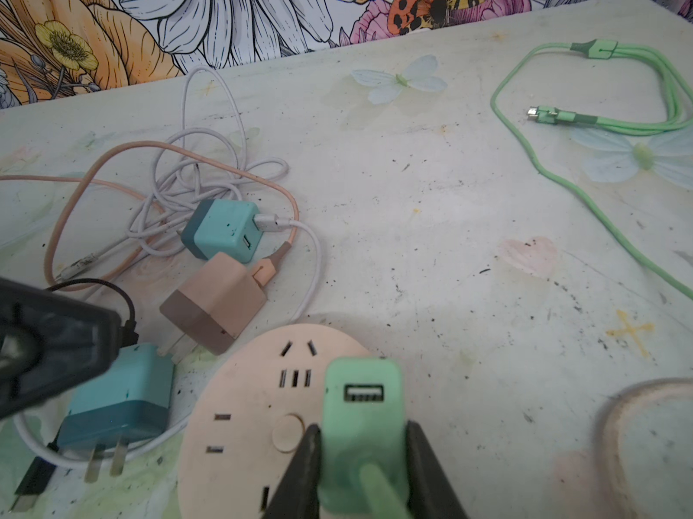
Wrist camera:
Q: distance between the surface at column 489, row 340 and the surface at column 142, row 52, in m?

approx 0.58 m

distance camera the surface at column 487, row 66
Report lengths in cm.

It's roughly 33 cm from the lens.

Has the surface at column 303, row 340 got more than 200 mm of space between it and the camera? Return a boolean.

false

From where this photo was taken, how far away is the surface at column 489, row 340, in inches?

Somewhere near 6 in.

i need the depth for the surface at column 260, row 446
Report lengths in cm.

Close to 13 cm.

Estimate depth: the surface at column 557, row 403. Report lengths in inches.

The depth is 6 in.

